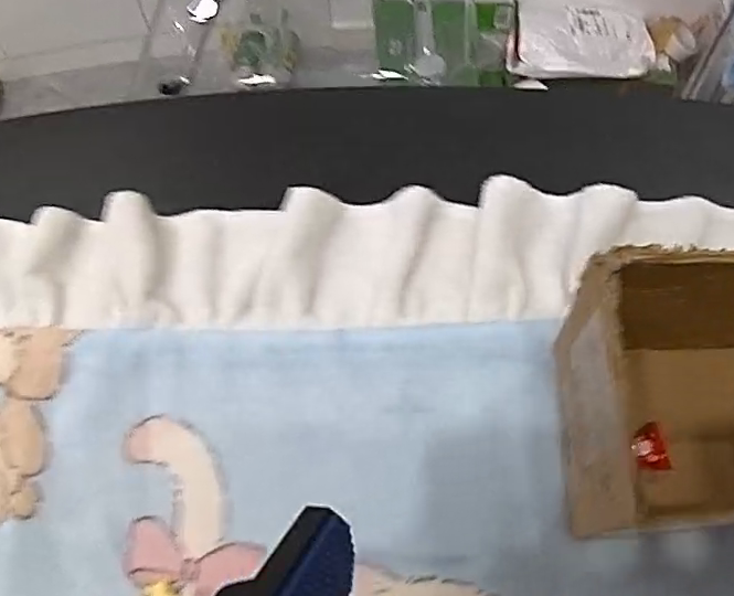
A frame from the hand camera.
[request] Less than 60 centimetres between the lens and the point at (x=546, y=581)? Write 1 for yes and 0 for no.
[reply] 1
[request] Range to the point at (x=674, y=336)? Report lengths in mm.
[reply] Around 293 millimetres.
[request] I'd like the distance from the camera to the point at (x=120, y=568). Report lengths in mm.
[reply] Depth: 313 millimetres.
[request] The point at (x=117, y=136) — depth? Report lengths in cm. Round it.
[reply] Roughly 43 centimetres from the viewpoint.
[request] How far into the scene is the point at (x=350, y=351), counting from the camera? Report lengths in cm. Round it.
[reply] It's about 34 centimetres away.
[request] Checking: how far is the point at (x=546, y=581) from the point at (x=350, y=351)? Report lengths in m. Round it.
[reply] That's roughly 0.15 metres.
